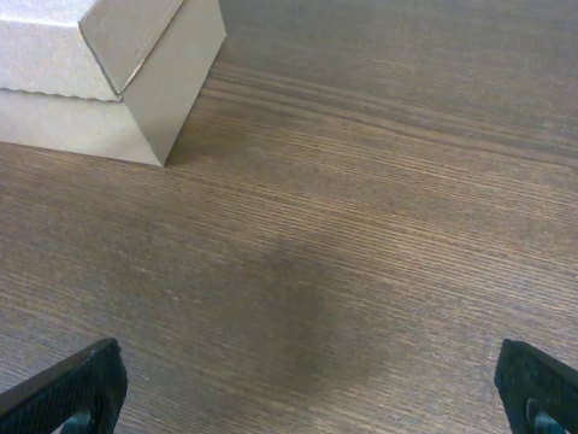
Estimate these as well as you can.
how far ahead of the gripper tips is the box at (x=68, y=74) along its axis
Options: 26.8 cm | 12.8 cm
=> 12.8 cm
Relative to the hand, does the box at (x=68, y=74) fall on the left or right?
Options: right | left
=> left
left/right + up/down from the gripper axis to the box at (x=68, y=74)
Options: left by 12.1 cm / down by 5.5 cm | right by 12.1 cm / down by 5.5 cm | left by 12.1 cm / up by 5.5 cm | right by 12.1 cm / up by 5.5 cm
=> left by 12.1 cm / up by 5.5 cm
